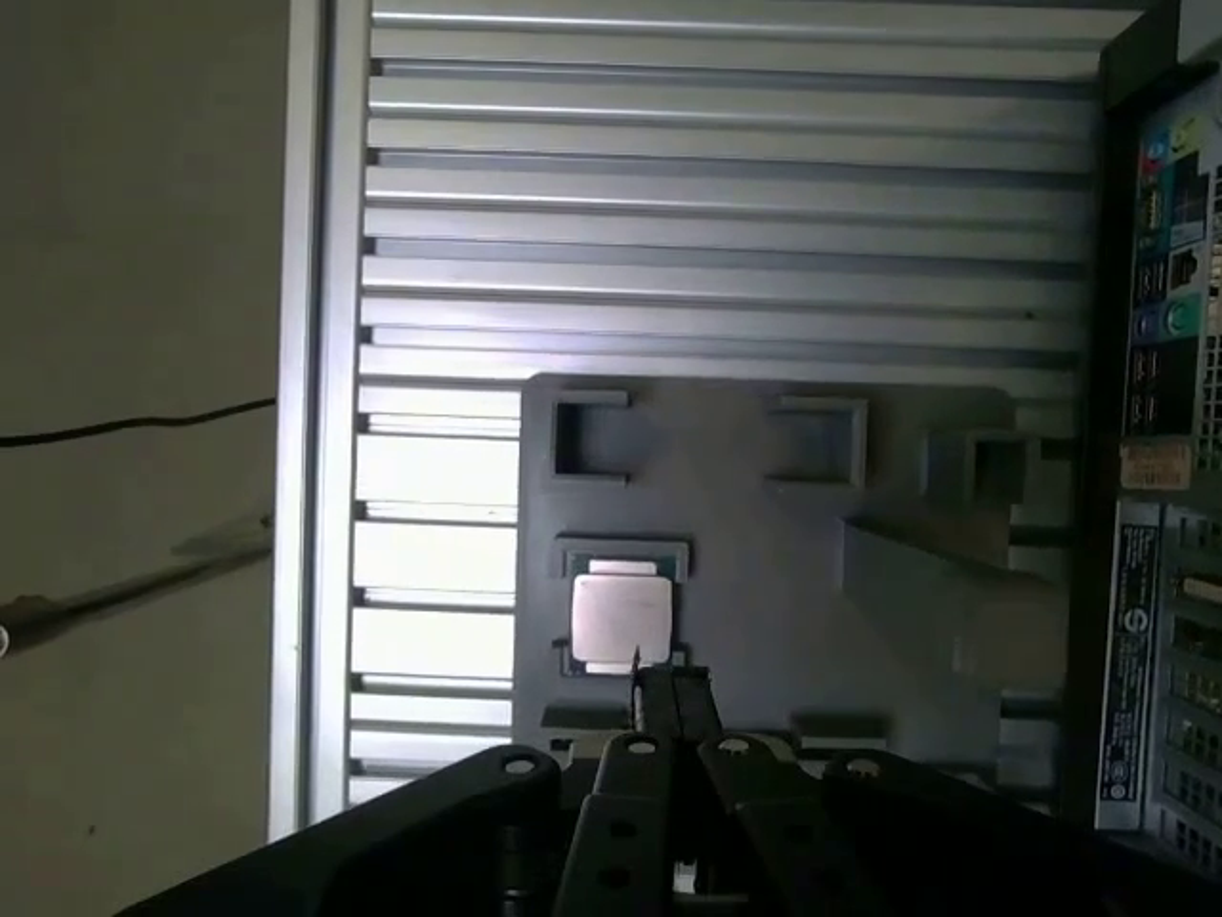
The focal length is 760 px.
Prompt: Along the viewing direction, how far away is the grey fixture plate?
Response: ~33.4 centimeters

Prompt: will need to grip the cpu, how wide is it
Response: ~4.4 centimeters

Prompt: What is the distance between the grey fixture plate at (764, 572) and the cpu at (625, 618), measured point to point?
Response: ~6.6 centimeters

